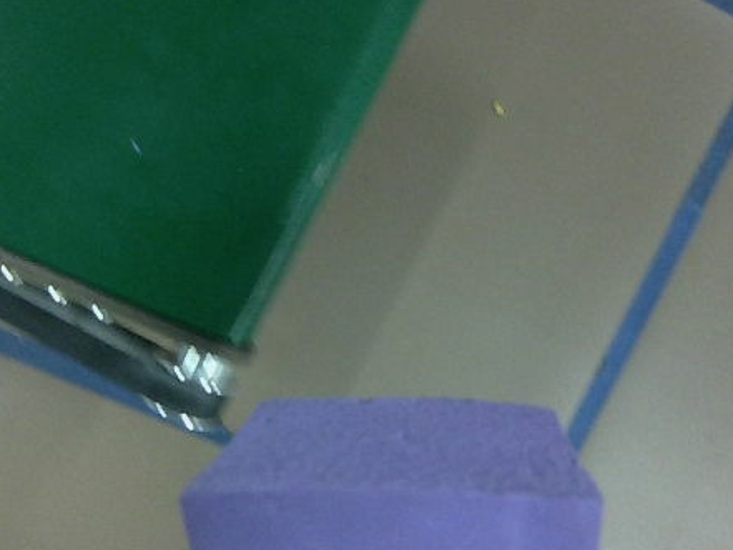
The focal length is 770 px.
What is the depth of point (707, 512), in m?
0.328
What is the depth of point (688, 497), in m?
0.326
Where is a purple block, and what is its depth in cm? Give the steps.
Pixel: (383, 539)
Opposite edges: (190, 540), (597, 540)
Apparent span = 597 - 190 = 407 px
Actual span ≈ 6.2 cm
Distance = focal length * actual span / apparent span = 770 * 6.2 / 407 = 11.7 cm
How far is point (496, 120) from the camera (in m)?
0.298
